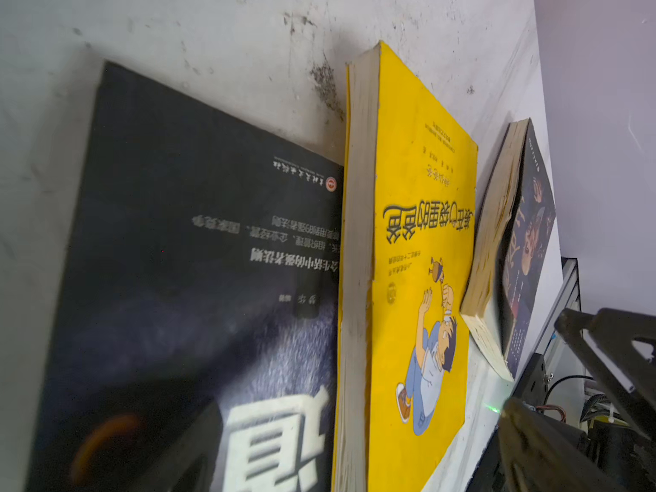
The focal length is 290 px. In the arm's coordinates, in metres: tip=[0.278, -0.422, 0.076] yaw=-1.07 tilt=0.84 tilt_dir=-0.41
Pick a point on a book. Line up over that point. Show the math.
Book: at (407, 247)
Going straight down, the gripper lands at: (298, 377)
Offset right in the image ~ 0.052 m
Offset up in the image ~ 0.054 m
Image right, in the arm's axes = (cos(yaw), sin(yaw)) = (cos(-1.07), sin(-1.07)) = (0.480, -0.877)
Image up, in the arm's axes = (-sin(yaw), cos(yaw)) = (0.877, 0.480)
Move = offset right * image right + offset up * image up = 0.052 * (0.480, -0.877) + 0.054 * (0.877, 0.480) = (0.072, -0.020) m
Target = tip + move = (0.278, -0.422) + (0.072, -0.020) = (0.350, -0.442) m
Length of the move = sqrt(0.072**2 + (-0.020)**2) = 0.075 m
Lined up before the move (within 0.02 m)? 0.075 >= 0.02, so no
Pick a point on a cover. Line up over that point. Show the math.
Cover: at (531, 226)
Going straight down, the gripper lands at: (298, 377)
Offset right in the image ~ 0.269 m
Offset up in the image ~ 0.077 m
Image right, in the arm's axes = (cos(yaw), sin(yaw)) = (cos(-1.07), sin(-1.07)) = (0.480, -0.877)
Image up, in the arm's axes = (-sin(yaw), cos(yaw)) = (0.877, 0.480)
Move = offset right * image right + offset up * image up = 0.269 * (0.480, -0.877) + 0.077 * (0.877, 0.480) = (0.197, -0.199) m
Target = tip + move = (0.278, -0.422) + (0.197, -0.199) = (0.475, -0.621) m
Length of the move = sqrt(0.197**2 + (-0.199)**2) = 0.280 m
Lined up before the move (within 0.02 m)? 0.280 >= 0.02, so no
